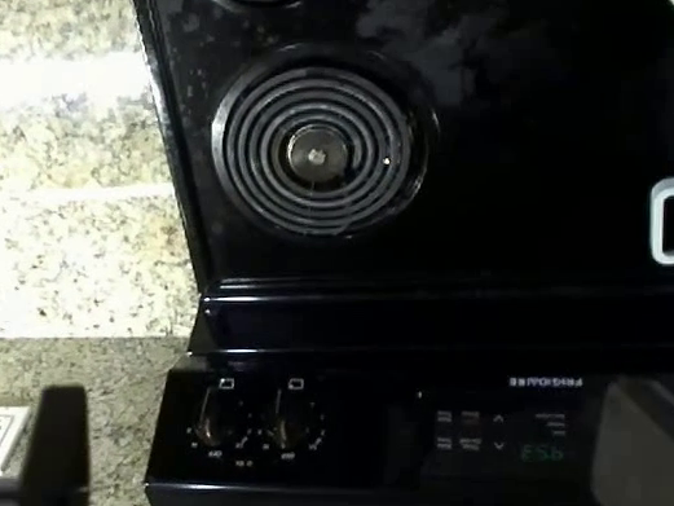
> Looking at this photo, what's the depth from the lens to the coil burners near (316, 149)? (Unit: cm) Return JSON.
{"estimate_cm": 99.1}
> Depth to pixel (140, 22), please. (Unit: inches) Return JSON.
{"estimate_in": 36.5}
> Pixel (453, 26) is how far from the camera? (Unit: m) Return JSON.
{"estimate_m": 0.935}
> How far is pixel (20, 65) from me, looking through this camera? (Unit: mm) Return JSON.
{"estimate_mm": 1023}
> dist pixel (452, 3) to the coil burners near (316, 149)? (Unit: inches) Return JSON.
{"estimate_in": 7.3}
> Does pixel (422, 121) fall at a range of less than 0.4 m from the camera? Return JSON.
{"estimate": false}
